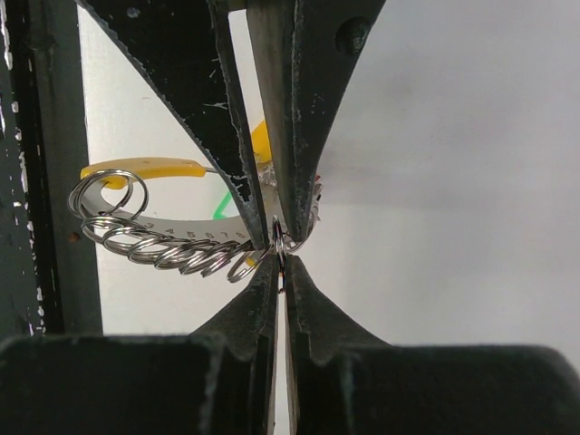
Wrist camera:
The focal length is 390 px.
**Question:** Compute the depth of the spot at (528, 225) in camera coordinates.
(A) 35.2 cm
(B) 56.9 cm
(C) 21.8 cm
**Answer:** (A)

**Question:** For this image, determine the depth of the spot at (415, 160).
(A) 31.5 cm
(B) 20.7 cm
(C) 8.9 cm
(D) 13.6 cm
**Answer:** (A)

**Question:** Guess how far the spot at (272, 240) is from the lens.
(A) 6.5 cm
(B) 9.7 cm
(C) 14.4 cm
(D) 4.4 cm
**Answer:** (C)

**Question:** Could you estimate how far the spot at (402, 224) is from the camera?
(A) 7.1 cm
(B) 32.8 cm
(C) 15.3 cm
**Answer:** (B)

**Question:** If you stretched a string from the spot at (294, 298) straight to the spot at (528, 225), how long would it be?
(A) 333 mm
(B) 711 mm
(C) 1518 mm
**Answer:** (A)

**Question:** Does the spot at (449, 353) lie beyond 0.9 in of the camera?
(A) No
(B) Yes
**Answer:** (B)

